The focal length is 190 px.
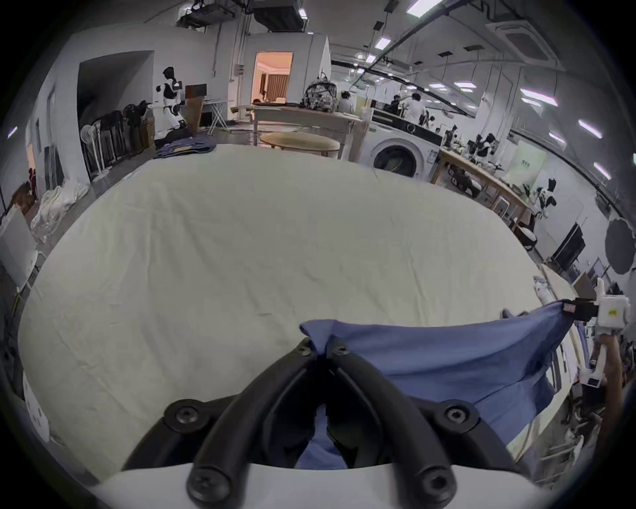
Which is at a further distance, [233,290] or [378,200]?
[378,200]

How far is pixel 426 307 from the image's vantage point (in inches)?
11.97

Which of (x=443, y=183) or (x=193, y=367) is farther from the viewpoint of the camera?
(x=443, y=183)

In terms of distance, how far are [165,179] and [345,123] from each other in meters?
1.235

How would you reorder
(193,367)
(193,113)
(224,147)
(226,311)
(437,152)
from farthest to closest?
(193,113)
(437,152)
(224,147)
(226,311)
(193,367)

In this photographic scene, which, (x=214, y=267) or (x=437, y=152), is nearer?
(x=214, y=267)

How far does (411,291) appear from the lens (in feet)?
1.058

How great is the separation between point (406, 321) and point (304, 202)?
35.0 cm

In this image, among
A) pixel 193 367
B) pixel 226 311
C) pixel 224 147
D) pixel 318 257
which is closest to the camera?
pixel 193 367

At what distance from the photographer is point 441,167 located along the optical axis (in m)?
1.262

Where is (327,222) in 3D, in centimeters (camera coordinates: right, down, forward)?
(2.0, -7.3, 41.8)

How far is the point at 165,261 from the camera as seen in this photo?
256 mm

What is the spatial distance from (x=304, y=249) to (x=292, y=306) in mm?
120

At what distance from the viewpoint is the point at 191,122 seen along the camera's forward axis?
2.971 metres

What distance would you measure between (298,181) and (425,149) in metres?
1.185

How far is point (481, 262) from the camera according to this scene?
444 millimetres

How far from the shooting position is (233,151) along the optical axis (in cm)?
67.2

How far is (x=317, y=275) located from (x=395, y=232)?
25.3 centimetres

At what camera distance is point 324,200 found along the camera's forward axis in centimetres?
48.6

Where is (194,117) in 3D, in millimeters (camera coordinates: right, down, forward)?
(-2822, -3127, 2922)

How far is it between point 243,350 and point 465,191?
15.668 ft

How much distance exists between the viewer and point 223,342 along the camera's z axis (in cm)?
20.5

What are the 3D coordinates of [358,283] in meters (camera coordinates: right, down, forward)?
(0.070, 0.048, 0.316)
